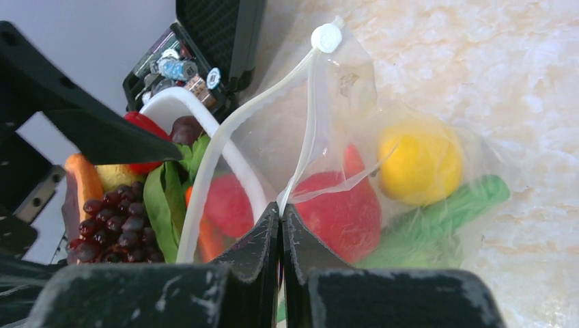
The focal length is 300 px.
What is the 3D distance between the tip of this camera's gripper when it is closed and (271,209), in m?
0.018

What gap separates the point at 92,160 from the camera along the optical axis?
212 mm

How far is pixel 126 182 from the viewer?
438 mm

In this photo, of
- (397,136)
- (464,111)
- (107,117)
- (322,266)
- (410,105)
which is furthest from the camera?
(410,105)

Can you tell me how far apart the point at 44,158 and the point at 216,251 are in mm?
204

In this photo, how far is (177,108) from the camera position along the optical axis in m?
0.453

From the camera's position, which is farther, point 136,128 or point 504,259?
point 504,259

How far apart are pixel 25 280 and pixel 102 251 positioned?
24.1cm

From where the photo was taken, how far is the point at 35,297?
5.22 inches

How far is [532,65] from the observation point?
346mm

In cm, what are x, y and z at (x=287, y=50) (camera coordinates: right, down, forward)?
(-0.5, -21.7, 55.4)

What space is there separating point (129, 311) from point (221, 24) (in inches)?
22.88

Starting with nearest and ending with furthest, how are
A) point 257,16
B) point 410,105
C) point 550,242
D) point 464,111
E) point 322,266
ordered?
point 322,266, point 550,242, point 464,111, point 410,105, point 257,16

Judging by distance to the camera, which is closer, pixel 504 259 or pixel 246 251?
pixel 246 251

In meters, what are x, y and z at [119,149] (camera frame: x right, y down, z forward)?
(-0.117, -0.011, 0.201)

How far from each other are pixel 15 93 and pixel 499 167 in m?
0.433

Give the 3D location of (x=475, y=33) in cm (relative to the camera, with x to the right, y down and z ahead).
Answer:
(24.8, -17.6, 39.0)

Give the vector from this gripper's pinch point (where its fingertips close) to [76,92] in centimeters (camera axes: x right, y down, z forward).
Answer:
(-12.9, -6.6, 3.3)

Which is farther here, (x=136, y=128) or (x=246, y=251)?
(x=136, y=128)

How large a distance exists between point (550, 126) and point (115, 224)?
1.645ft

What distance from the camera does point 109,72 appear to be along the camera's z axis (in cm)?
74.4

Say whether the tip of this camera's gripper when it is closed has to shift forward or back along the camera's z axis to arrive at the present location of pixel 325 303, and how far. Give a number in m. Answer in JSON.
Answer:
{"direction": "back", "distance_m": 0.118}

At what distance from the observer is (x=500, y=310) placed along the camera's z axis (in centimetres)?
29.4

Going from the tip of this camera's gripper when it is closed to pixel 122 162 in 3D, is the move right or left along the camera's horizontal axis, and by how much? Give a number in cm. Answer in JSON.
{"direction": "left", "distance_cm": 11.6}

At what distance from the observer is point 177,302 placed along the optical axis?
0.100 feet

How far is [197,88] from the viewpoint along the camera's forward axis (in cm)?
55.4

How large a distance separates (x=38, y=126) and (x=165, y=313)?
83.4cm
